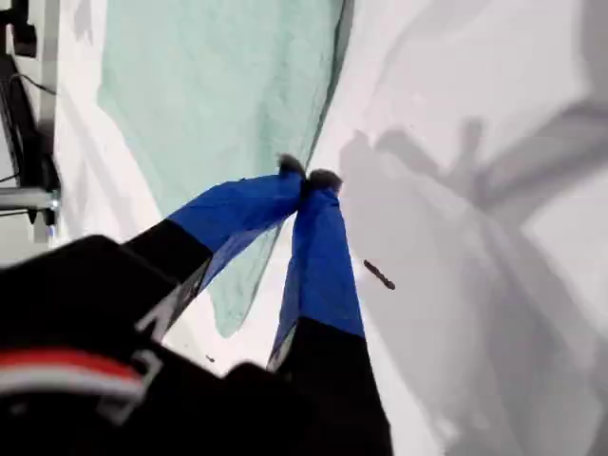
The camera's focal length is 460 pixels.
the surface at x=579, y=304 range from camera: 13.7 centimeters.
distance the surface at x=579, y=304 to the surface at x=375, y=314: 7.9 centimeters.
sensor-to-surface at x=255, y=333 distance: 27.7 centimeters.
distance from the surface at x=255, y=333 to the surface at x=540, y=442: 16.4 centimeters.
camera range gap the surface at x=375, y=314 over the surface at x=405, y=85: 3.4 centimeters.
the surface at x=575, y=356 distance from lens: 14.1 centimeters.
